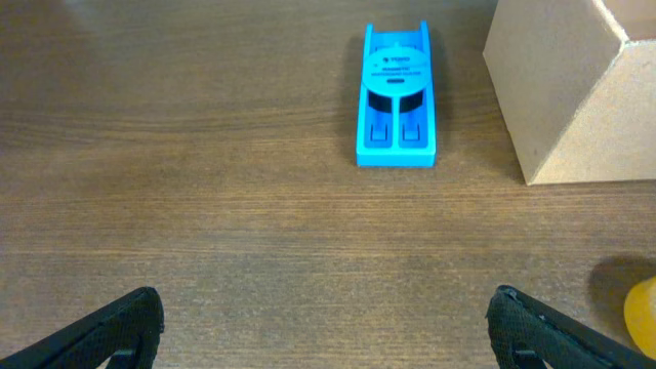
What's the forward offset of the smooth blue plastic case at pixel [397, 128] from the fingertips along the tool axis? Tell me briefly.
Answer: Approximately 14.9 cm.
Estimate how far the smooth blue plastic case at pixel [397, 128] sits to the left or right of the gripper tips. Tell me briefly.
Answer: 4.7 cm to the right, more or less.
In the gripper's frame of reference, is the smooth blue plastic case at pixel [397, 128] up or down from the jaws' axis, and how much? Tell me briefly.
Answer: Go 0.7 cm up.
